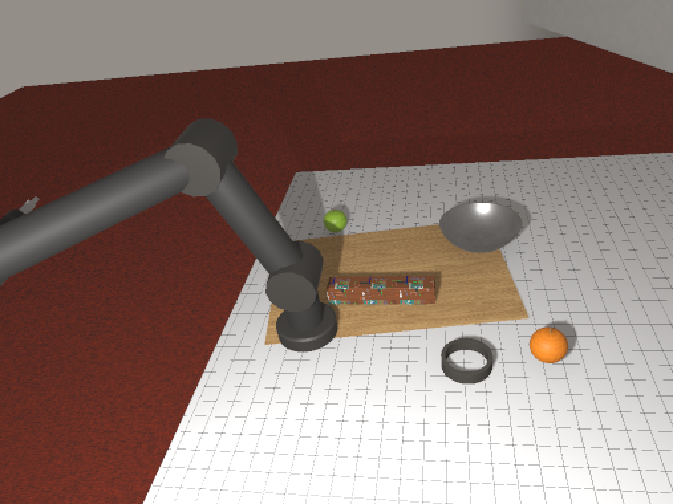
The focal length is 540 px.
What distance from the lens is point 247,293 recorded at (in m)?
1.236

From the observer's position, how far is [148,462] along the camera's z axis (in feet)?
5.703

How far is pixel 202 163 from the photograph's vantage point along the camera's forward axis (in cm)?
84.3

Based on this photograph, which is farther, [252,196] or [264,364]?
[264,364]

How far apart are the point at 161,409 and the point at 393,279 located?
3.922 feet

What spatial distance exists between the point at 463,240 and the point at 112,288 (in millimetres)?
1911

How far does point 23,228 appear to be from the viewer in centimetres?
77.6

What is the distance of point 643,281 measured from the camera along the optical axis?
1083 mm

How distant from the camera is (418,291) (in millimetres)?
1098

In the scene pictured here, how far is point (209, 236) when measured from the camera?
9.402ft

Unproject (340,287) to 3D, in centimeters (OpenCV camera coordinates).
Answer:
(0.8, 7.4, 113.2)

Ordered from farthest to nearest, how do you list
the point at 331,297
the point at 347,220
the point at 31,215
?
the point at 347,220
the point at 331,297
the point at 31,215

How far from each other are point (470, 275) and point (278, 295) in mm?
445

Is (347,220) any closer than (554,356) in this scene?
No

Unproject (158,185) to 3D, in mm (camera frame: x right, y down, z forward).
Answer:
(-274, -103, 839)

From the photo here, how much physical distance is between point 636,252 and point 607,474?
578mm

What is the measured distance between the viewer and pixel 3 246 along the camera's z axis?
30.15 inches
